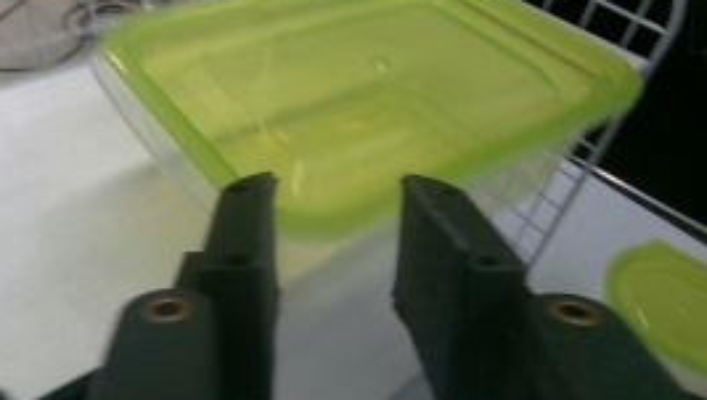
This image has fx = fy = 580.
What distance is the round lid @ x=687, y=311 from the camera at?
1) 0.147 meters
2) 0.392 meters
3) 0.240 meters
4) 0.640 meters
2) 0.392 meters
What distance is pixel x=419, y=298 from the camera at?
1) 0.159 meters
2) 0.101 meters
2) 0.101 meters
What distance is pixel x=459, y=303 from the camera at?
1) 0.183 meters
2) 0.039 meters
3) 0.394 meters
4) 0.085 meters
4) 0.085 meters
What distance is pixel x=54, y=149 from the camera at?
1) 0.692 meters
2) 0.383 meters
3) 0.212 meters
3) 0.212 meters
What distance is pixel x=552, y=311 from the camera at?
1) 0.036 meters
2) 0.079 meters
2) 0.079 meters
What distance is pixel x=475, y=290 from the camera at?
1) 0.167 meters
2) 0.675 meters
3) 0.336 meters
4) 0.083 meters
4) 0.083 meters
